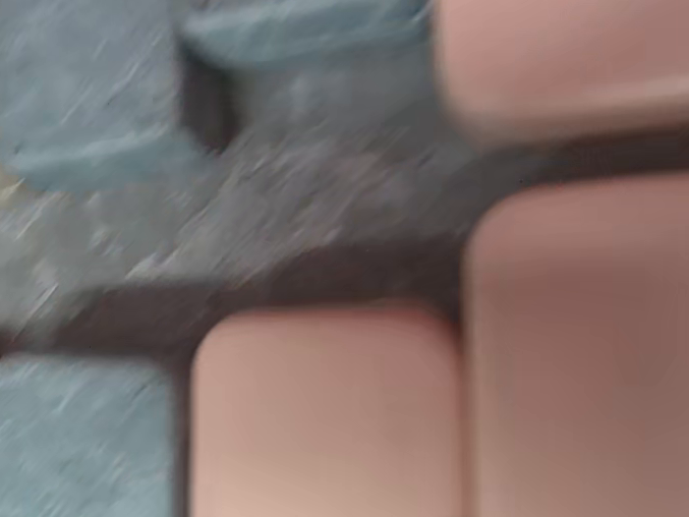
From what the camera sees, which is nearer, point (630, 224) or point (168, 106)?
point (630, 224)

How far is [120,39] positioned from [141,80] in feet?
0.048

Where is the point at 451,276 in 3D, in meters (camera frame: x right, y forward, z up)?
(0.026, 0.190, -0.004)

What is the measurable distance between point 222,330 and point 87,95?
7.5cm

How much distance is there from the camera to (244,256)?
8.13 inches

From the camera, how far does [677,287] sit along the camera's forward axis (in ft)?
0.499

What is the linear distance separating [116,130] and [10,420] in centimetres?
8.3

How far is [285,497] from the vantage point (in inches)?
6.53

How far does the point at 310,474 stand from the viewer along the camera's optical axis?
0.165 m

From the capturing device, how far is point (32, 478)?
0.587ft

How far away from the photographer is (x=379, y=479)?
0.527ft

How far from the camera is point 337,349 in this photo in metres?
0.166

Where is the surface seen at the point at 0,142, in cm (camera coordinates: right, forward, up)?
(-10.6, 19.4, 3.3)

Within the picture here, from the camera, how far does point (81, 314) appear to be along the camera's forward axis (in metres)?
0.220

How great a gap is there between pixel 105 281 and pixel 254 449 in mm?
85

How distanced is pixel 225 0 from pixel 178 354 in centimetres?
9.9

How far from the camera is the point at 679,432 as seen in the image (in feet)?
0.494

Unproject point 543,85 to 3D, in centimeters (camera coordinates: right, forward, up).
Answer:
(4.1, 16.1, 3.5)

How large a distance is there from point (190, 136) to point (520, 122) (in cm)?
8.3

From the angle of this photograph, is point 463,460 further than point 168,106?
No
